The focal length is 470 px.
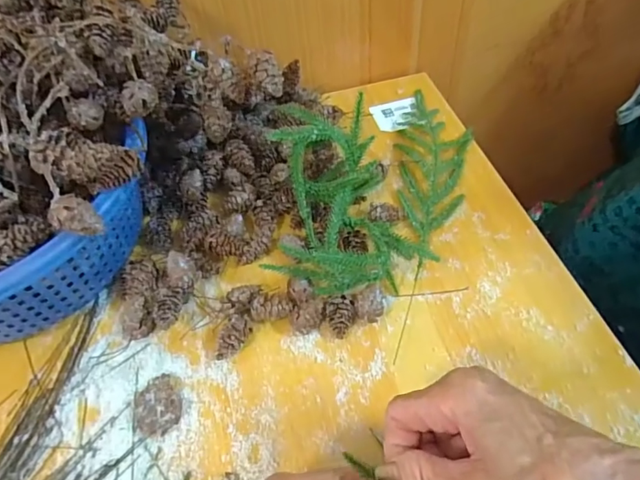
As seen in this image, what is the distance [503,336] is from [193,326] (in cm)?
25.2

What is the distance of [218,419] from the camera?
34.8 cm

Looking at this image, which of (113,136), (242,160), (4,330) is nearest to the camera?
(4,330)

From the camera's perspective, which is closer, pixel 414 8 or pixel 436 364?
pixel 436 364

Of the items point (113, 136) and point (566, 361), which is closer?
point (566, 361)

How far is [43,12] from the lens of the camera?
0.35 metres

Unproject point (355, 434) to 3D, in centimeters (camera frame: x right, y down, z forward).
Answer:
(2.5, 13.8, 33.4)

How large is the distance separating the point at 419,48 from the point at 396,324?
0.37m

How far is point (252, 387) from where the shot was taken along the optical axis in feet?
1.18

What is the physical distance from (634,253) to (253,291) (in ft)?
1.37

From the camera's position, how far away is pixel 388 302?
0.40 meters

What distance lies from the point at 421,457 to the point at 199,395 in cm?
19.1

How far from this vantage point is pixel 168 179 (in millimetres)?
482

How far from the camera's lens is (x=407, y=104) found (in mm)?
554

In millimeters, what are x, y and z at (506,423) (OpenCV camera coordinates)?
(83, 82, 208)

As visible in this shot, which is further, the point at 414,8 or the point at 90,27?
the point at 414,8

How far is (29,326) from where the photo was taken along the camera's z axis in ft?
1.24

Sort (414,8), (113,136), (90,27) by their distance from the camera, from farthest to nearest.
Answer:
(414,8), (113,136), (90,27)

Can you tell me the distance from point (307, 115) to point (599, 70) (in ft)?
1.56

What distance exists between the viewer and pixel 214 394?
360 millimetres

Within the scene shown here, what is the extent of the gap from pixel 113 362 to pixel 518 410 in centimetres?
30.6

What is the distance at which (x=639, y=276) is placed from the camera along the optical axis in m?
0.51

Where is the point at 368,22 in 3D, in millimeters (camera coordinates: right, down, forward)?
(56, -247, 535)
